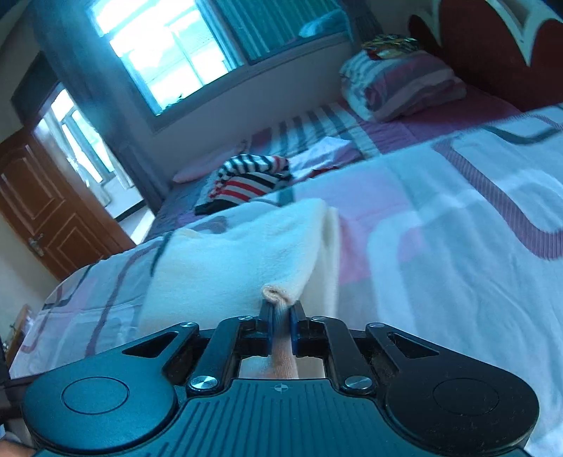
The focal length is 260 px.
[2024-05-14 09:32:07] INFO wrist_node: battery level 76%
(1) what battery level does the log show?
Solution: 76%
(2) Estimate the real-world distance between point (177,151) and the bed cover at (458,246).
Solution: 1905 mm
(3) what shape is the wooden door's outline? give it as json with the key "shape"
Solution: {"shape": "rectangle"}
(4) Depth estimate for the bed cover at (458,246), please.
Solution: 187 mm
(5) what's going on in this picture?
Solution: a dark gripper is pinching a piece of pale cloth over a bed, with windows and a wooden door in the background.
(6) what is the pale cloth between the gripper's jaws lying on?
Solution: the bed
